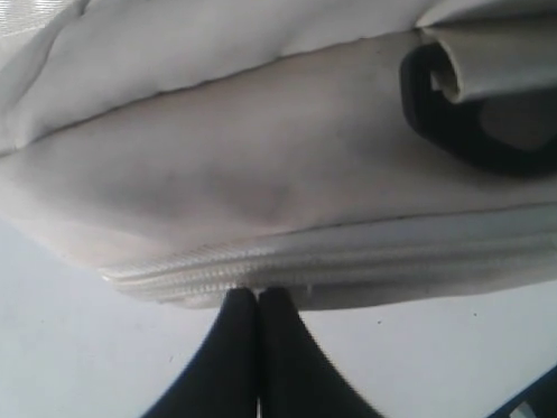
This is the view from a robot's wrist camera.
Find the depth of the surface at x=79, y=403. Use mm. ~327 mm
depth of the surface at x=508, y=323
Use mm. ~307 mm
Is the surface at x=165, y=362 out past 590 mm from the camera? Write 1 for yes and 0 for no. 0
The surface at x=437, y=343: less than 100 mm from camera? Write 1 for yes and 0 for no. 0
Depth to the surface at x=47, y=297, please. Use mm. ~313 mm
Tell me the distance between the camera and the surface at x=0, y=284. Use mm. ~313 mm
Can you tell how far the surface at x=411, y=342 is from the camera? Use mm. ~312 mm
